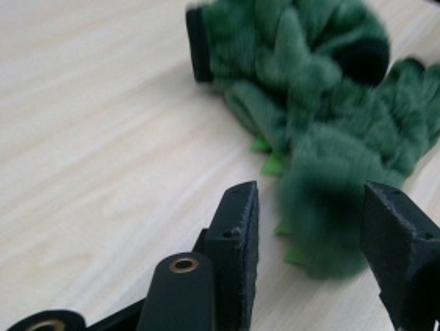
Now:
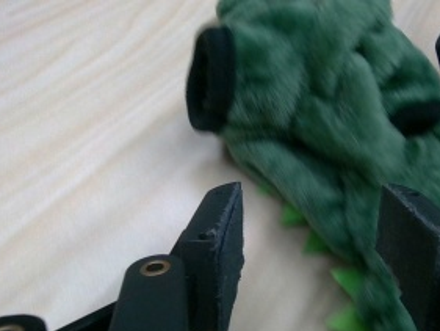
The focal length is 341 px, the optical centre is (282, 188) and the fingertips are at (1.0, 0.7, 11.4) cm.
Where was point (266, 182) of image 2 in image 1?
[246, 117]
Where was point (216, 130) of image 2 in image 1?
[209, 81]
